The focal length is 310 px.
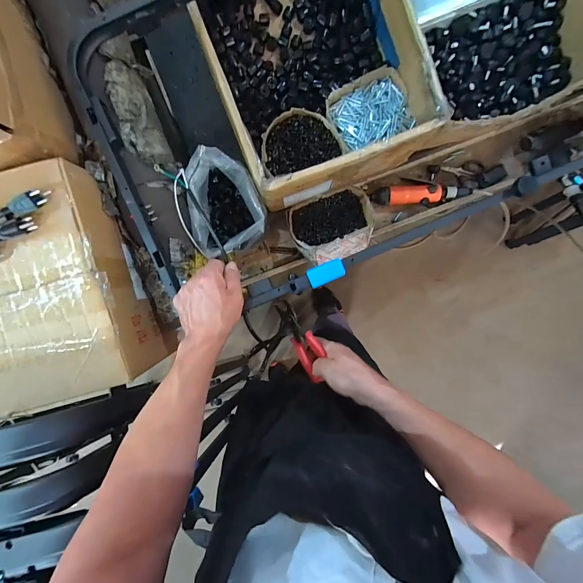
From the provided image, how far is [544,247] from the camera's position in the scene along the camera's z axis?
4.137 feet

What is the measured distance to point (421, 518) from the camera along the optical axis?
283 millimetres

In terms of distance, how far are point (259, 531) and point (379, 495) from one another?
12.3 cm

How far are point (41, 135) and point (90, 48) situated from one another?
15.3cm

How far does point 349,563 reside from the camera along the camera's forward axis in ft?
0.832

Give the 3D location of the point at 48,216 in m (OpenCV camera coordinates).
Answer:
(-0.348, -0.108, 0.440)

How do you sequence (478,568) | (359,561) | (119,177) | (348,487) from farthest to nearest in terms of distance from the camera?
(119,177) → (348,487) → (359,561) → (478,568)

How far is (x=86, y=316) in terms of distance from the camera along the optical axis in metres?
0.447

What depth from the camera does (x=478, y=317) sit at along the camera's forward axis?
1531 mm

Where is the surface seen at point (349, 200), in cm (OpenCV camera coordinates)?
(12.8, -20.1, 67.5)

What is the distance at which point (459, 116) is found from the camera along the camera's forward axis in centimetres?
64.5

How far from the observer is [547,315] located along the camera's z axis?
4.202 feet

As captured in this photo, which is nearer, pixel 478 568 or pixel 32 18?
pixel 478 568

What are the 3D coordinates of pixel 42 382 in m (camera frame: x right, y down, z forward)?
(-0.367, 0.134, 0.453)

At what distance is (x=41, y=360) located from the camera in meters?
0.453

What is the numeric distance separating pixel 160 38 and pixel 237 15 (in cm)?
17.3

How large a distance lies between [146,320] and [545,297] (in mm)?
1497

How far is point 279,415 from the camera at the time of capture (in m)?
0.631

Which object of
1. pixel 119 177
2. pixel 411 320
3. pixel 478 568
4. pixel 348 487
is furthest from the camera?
pixel 411 320

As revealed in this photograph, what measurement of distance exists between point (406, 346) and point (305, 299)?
691mm

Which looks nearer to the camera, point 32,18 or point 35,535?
point 35,535

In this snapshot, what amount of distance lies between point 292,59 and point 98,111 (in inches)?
16.52

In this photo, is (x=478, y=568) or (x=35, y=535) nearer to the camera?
(x=478, y=568)
